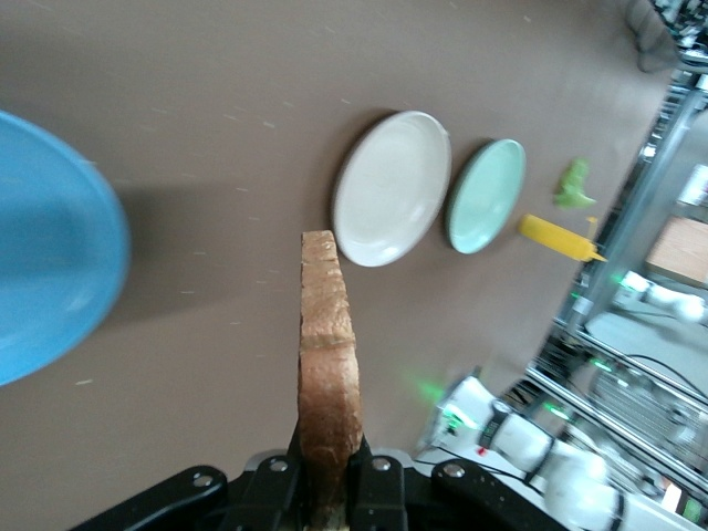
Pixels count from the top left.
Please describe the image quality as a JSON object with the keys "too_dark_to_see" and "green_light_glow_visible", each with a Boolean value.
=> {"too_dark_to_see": false, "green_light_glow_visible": true}
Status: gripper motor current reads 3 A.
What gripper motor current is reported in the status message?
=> 3 A
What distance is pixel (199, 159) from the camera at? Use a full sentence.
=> The distance from the camera to pixel (199, 159) is 36.0 cm.
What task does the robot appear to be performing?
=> Picking up or moving a slice of bread
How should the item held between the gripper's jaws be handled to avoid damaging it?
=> It should be held with light, even pressure so that it is not crushed or torn.
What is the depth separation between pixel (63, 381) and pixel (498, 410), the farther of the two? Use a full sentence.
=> The front-to-back separation from pixel (63, 381) back to pixel (498, 410) is 73.6 cm.
